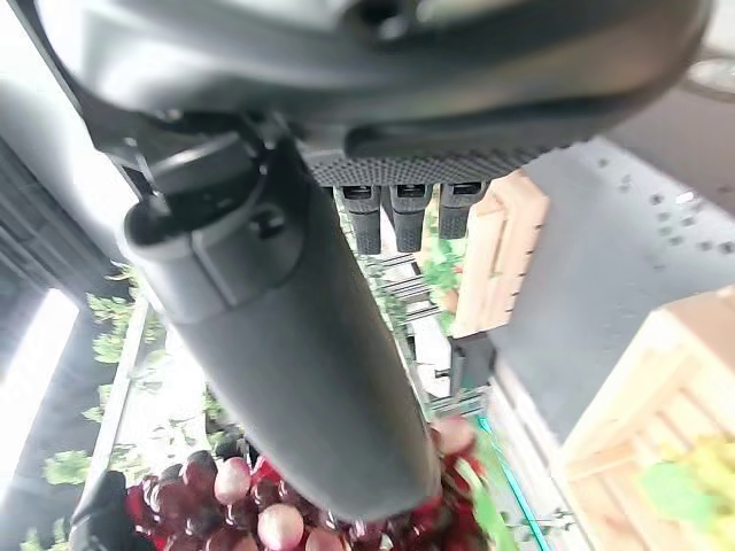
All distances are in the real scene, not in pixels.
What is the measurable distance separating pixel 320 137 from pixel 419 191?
9.4 centimetres

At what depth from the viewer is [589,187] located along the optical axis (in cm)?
48.3

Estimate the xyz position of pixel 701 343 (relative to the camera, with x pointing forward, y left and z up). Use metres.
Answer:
(0.264, -0.261, -0.045)

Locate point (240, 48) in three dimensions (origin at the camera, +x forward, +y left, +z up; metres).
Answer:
(0.040, 0.014, 0.027)

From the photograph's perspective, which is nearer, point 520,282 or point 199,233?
point 199,233

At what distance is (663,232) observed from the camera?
400 millimetres

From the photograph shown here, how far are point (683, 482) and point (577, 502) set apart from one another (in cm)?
21.4

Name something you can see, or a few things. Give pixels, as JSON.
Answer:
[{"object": "red grapes", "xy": [277, 515]}]

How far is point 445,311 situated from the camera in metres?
0.921

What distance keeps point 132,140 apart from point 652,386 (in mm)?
508

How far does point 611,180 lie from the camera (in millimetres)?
448

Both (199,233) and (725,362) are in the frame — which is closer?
(199,233)

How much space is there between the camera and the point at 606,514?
0.517 metres

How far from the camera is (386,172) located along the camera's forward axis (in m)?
0.082

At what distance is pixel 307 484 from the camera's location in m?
0.073

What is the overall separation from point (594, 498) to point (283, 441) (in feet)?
2.203

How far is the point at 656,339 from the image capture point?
300mm

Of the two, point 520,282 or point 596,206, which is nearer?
point 596,206
